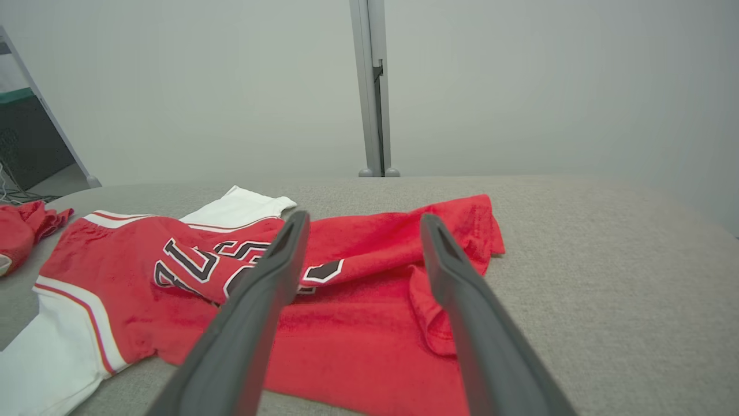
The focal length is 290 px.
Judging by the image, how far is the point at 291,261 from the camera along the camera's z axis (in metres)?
0.08

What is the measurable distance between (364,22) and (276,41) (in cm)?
19.8

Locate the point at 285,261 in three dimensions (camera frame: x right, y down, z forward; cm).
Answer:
(-2.3, 1.6, 8.0)

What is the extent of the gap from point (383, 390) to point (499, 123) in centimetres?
60.8

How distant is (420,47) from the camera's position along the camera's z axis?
1.863 ft

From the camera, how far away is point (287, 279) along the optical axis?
0.266ft

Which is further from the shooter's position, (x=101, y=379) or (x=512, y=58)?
(x=512, y=58)

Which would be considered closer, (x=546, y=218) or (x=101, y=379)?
(x=101, y=379)

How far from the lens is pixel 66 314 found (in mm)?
229

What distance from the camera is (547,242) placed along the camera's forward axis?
10.72 inches

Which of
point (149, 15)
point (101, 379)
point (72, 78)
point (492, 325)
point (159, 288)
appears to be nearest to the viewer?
point (492, 325)

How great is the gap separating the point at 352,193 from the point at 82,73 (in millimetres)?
888

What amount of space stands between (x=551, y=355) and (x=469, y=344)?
0.17m

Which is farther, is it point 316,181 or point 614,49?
point 614,49

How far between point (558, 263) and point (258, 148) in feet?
2.36

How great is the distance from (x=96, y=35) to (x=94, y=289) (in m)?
0.78

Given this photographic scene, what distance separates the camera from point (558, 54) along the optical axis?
53.1 cm

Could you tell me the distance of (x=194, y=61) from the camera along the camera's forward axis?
658 mm

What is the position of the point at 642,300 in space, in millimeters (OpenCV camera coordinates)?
(214, 75, 210)

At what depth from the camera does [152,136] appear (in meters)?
0.79

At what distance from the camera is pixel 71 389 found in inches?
7.22

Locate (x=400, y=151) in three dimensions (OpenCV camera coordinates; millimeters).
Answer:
(80, -134, 699)

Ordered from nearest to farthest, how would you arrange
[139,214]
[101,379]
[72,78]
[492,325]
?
[492,325], [101,379], [139,214], [72,78]
